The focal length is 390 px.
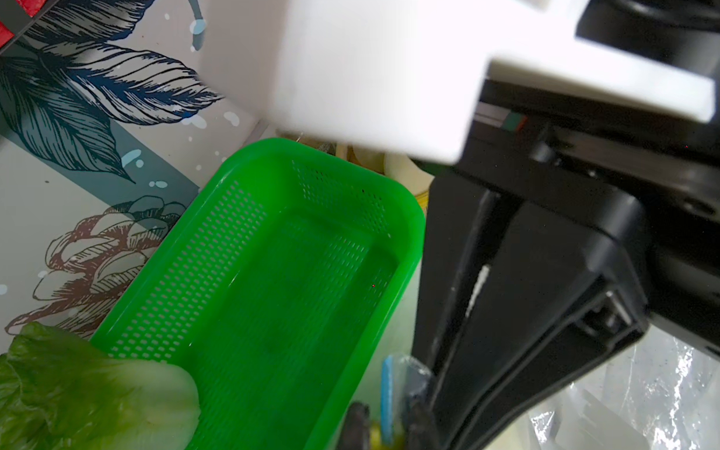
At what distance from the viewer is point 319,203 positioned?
0.515 m

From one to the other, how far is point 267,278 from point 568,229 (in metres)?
0.455

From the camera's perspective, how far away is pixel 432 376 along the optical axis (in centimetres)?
10.3

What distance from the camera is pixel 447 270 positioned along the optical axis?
10.5 centimetres

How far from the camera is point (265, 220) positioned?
0.530 meters

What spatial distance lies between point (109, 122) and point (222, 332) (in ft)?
0.926

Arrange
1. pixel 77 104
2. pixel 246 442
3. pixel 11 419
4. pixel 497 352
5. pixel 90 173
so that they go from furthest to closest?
1. pixel 90 173
2. pixel 77 104
3. pixel 246 442
4. pixel 11 419
5. pixel 497 352

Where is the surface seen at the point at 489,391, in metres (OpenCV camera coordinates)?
(0.032, 0.038, 0.097)

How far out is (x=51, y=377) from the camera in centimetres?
32.9

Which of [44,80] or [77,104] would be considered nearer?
[44,80]

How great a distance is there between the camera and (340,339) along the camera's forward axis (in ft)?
1.469

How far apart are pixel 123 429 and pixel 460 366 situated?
36.9 centimetres

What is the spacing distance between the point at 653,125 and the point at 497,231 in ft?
0.136

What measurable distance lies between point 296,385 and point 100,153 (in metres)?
0.359

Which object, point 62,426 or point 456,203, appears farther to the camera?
point 62,426

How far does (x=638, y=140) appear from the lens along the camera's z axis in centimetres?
8.4

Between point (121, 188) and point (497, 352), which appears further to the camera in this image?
point (121, 188)

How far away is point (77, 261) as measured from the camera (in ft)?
1.694

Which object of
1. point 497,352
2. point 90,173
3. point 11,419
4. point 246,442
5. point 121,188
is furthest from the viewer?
point 121,188

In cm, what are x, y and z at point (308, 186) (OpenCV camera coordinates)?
(-6.4, -4.7, 49.7)

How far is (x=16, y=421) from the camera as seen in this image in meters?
0.311

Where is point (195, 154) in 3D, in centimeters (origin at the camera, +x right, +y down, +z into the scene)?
(-25.0, -10.3, 60.7)

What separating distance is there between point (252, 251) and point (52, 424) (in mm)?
254
